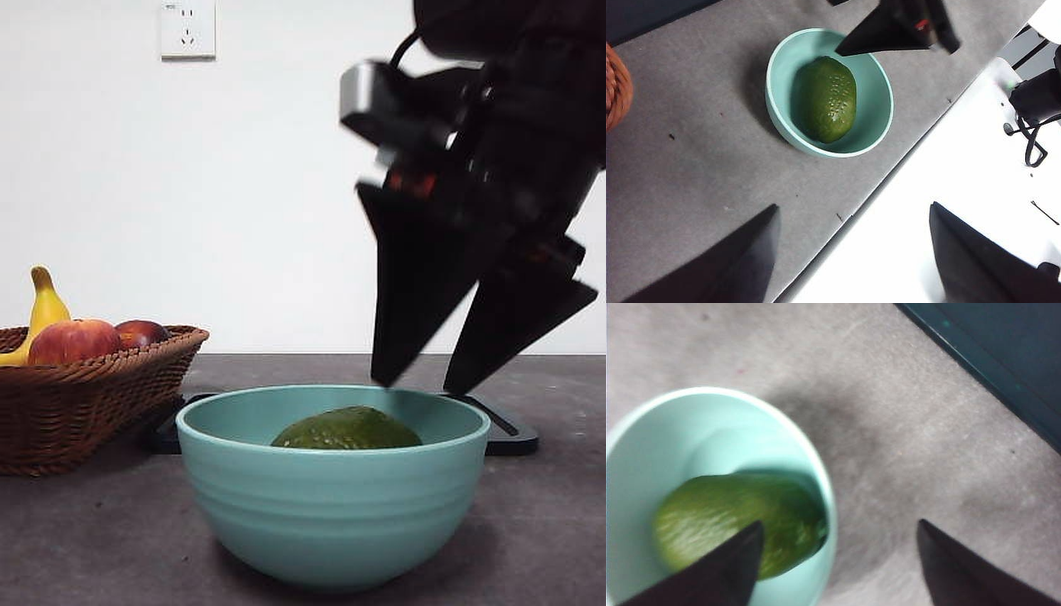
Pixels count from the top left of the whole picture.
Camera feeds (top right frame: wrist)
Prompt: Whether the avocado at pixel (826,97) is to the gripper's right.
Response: no

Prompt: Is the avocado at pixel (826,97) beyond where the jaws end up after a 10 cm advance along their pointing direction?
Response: yes

